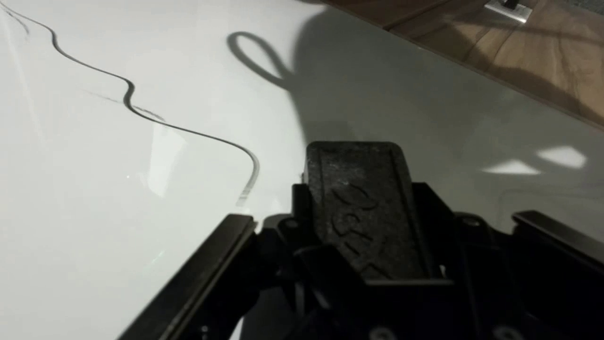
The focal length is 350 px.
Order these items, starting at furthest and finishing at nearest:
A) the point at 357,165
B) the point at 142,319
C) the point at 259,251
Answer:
the point at 357,165 > the point at 259,251 > the point at 142,319

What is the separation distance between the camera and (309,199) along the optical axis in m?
0.146

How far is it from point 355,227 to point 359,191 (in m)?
0.019

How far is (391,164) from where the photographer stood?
0.164 meters

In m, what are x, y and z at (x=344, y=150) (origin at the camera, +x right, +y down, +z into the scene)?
(0.020, -0.010, 0.167)

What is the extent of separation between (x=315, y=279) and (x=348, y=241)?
0.162 ft

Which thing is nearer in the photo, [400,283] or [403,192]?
[400,283]

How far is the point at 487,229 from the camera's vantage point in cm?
12.2

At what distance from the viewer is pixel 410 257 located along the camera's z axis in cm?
13.3

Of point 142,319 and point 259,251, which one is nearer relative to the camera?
point 142,319

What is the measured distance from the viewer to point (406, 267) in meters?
0.130

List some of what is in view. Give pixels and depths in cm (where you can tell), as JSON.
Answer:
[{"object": "eraser", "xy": [356, 175], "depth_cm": 15.8}, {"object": "whiteboard", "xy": [85, 198]}]

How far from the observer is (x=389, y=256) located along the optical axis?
13.3 cm

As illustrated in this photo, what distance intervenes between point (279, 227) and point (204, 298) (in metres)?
0.040

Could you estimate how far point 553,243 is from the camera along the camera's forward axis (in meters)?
0.111

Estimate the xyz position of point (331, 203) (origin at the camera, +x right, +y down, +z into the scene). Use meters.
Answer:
(0.013, 0.014, 0.147)

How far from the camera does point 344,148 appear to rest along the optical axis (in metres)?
0.168
